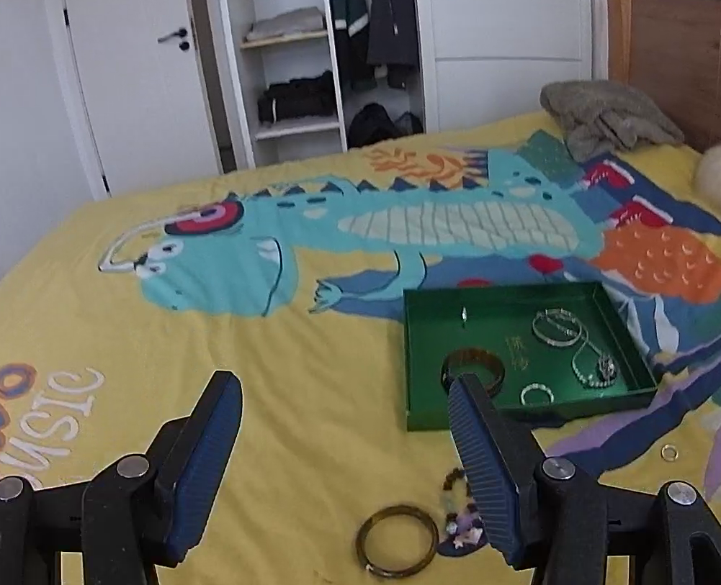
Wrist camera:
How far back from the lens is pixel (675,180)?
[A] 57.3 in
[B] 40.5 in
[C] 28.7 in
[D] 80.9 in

[C] 28.7 in

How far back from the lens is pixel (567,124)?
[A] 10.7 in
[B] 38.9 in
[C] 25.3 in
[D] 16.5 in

[B] 38.9 in

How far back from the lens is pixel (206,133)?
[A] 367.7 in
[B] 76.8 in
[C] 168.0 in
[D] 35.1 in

[B] 76.8 in

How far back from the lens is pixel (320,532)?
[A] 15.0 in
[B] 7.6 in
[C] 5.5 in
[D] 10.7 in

[A] 15.0 in

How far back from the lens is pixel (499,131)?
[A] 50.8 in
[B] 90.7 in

[A] 50.8 in

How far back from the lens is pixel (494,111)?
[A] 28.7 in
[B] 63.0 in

[B] 63.0 in

